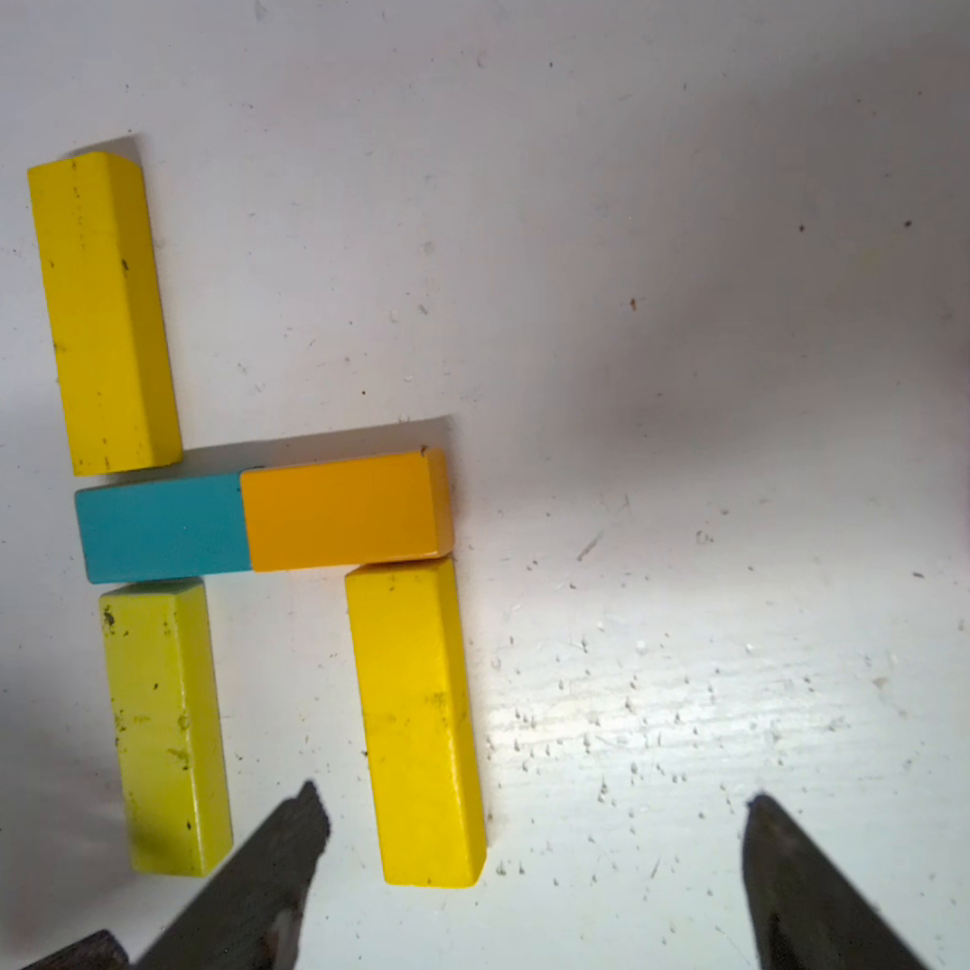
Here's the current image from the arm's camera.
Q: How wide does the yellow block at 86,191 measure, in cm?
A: 3.3 cm.
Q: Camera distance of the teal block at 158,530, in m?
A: 0.187 m.
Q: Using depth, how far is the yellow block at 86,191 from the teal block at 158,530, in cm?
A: 9.7 cm.
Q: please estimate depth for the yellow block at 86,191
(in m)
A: 0.181 m.
